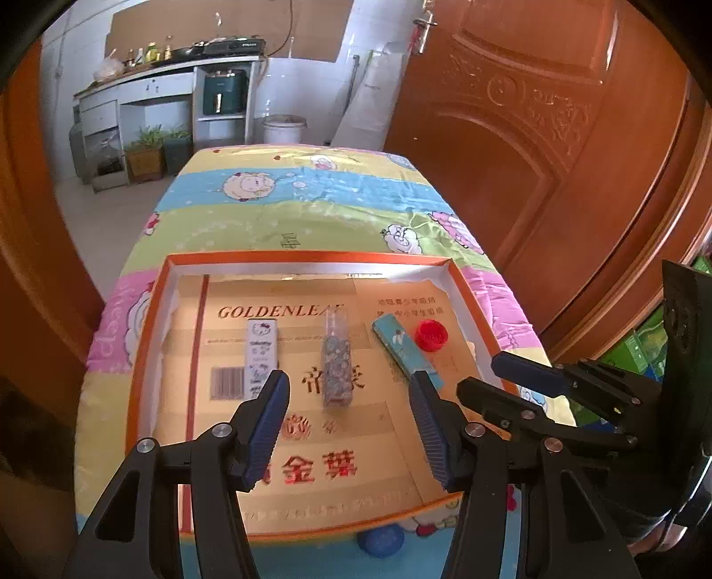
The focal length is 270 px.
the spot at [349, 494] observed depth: 5.7 in
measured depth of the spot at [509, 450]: 2.7 in
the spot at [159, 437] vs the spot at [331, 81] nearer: the spot at [159, 437]
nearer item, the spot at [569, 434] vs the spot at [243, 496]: the spot at [569, 434]
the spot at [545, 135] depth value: 16.1 in
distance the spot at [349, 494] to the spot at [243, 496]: 2.6 in
